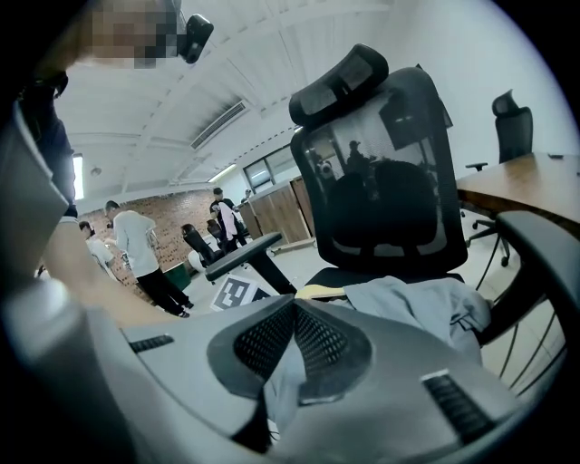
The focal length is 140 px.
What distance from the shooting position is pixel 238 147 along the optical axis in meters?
3.549

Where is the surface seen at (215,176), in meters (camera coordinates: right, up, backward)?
(-2.491, 1.803, -3.960)

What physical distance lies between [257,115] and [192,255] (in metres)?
3.552

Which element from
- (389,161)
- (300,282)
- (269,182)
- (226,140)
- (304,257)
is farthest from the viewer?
(269,182)

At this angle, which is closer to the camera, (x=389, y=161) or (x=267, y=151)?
(x=389, y=161)

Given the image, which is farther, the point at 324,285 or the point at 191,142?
the point at 191,142

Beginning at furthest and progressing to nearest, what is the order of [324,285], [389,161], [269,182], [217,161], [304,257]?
1. [269,182]
2. [217,161]
3. [304,257]
4. [324,285]
5. [389,161]

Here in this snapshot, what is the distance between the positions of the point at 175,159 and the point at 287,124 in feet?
10.068

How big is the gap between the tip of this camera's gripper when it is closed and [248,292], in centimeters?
10.4

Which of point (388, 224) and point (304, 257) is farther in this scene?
point (304, 257)

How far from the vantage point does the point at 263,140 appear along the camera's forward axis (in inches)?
148.15

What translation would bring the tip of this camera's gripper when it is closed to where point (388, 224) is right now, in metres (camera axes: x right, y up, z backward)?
(0.283, 0.073, -0.235)

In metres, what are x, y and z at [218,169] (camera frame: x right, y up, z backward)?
(-2.491, 2.112, -4.146)

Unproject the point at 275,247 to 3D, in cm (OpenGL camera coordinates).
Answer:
(-26.4, -27.0, -219.0)

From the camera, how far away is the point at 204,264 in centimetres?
198.0

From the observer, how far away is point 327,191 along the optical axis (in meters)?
0.442

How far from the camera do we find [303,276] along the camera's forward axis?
145.9cm

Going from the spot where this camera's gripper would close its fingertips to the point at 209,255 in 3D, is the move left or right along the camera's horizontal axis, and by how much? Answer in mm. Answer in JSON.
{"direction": "left", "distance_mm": 1252}

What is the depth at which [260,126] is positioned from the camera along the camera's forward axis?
2916 millimetres

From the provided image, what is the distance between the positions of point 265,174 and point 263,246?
4888 mm

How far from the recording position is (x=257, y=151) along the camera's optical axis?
4.233 meters

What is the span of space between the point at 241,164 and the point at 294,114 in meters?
4.919

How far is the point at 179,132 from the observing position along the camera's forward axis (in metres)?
1.766

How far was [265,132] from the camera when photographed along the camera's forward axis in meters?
3.365

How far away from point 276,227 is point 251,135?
115.96 inches

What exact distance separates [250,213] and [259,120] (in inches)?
80.28

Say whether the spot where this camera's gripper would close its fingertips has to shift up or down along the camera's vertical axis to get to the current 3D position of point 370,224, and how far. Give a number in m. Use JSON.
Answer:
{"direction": "up", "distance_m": 0.074}
